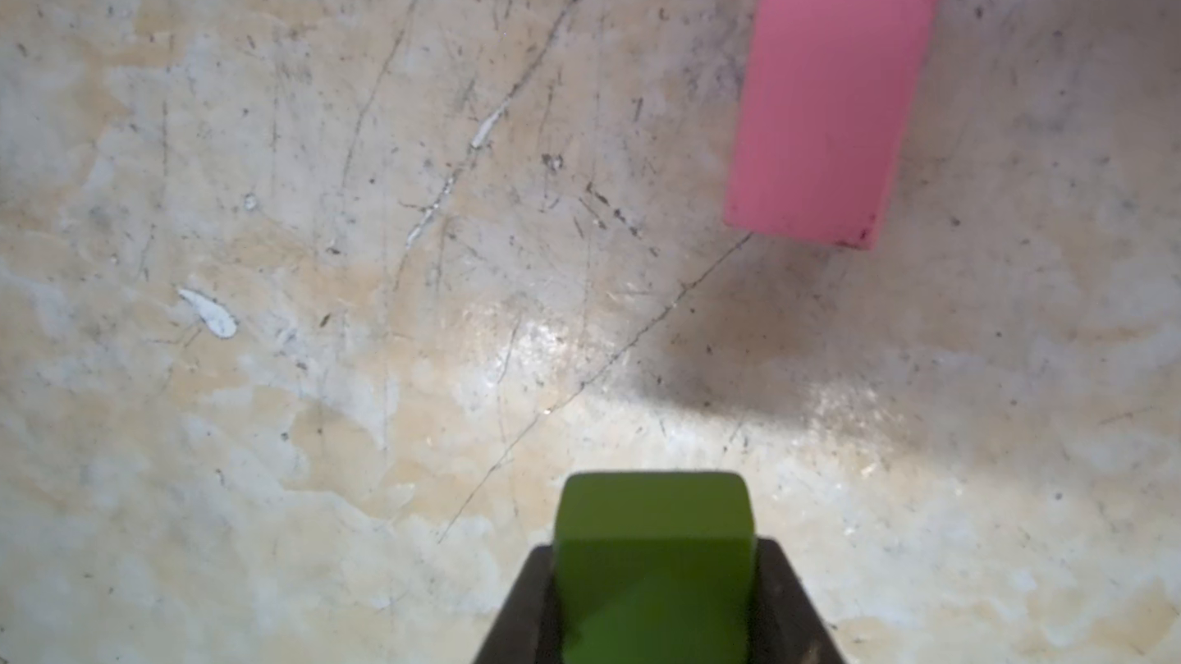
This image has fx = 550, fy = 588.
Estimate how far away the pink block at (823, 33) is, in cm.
9.3
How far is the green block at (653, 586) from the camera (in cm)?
8.4
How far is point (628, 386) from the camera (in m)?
0.13
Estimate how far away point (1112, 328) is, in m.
0.11
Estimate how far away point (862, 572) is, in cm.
13.6
